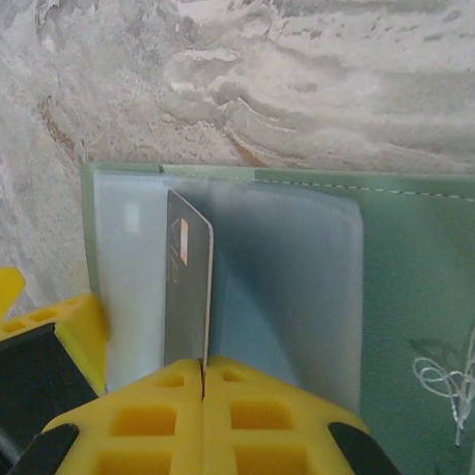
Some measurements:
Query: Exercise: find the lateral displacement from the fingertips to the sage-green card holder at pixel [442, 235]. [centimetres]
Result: right 4.4
